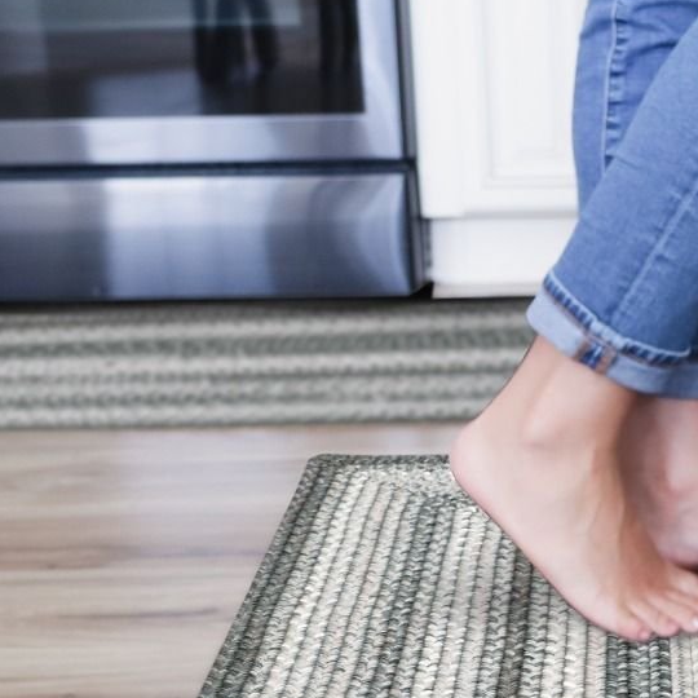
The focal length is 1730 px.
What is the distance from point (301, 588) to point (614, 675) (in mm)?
254

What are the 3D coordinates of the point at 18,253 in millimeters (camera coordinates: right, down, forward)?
(-388, -111, 2027)

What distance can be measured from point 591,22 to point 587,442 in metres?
0.27

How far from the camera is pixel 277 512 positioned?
139cm

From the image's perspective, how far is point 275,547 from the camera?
1.28 metres

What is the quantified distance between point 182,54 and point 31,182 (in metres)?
0.23

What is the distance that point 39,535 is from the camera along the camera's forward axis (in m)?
1.38

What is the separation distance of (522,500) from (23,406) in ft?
2.51

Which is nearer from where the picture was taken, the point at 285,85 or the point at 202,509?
the point at 202,509

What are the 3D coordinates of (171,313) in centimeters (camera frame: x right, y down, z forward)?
(-21, -4, 201)

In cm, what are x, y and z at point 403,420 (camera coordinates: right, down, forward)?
(5, 7, 160)

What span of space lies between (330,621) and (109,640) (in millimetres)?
154

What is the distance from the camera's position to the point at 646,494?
3.80 ft

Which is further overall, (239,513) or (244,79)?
(244,79)

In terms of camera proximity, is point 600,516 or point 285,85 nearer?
point 600,516

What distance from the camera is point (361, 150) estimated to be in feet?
6.36

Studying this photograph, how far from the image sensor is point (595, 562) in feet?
3.54

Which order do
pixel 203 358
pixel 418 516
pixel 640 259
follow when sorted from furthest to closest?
1. pixel 203 358
2. pixel 418 516
3. pixel 640 259

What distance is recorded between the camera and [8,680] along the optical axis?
1.12 m

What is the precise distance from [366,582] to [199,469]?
1.11 feet

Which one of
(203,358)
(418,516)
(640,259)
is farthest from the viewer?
(203,358)

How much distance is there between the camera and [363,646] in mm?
1103

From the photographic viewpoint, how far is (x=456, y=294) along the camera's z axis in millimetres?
2026
